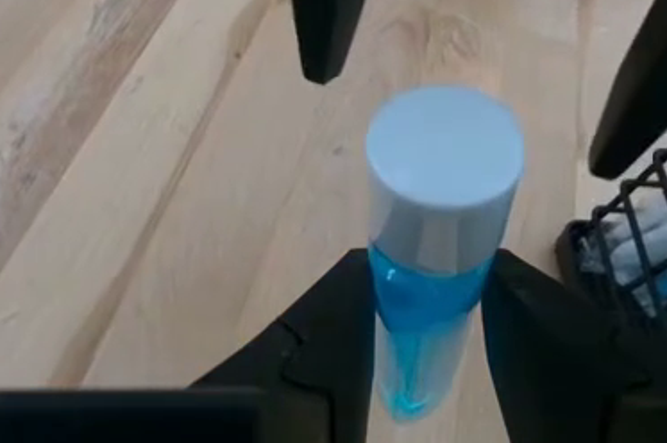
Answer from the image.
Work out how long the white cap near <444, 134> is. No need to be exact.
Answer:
The span of the white cap near <444, 134> along its longest direction is 3 centimetres.
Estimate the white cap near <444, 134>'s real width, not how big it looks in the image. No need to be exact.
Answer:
The white cap near <444, 134> measures 2 centimetres across.
